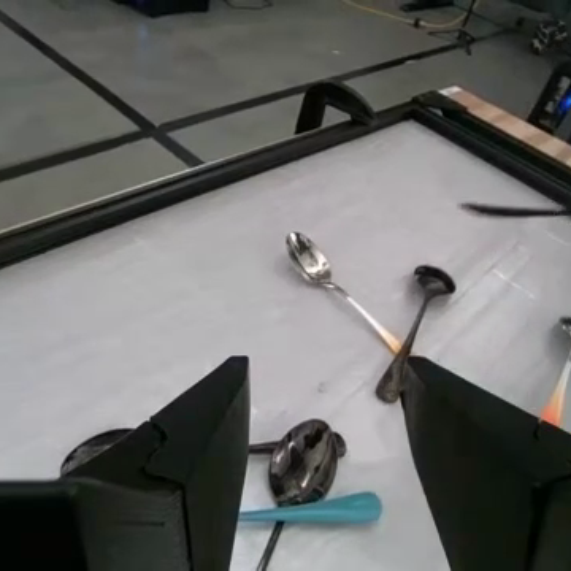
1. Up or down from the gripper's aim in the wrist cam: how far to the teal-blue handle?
16.5 centimeters down
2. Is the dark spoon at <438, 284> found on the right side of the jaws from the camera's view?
Yes
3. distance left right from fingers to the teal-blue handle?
3.4 centimeters right
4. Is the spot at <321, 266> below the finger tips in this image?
No
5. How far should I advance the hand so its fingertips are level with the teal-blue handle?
14.0 centimeters
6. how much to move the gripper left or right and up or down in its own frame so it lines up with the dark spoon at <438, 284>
13.0 centimeters right and 9.6 centimeters down
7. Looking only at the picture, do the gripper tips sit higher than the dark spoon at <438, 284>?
No
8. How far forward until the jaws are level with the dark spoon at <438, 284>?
33.5 centimeters
